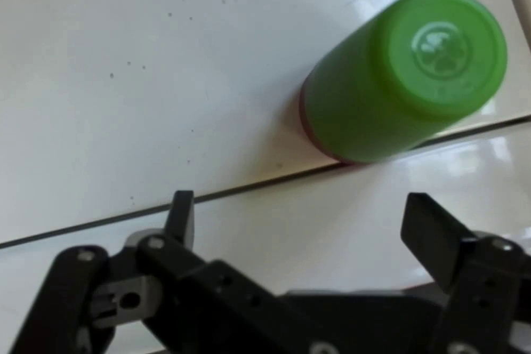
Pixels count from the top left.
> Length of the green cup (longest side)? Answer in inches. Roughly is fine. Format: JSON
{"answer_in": 4}
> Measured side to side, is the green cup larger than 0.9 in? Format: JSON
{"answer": true}
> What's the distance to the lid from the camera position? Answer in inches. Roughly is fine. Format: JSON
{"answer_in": 10}
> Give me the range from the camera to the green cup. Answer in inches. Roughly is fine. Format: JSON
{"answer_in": 6}
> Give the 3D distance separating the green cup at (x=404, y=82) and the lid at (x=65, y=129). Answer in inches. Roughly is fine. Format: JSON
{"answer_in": 8}
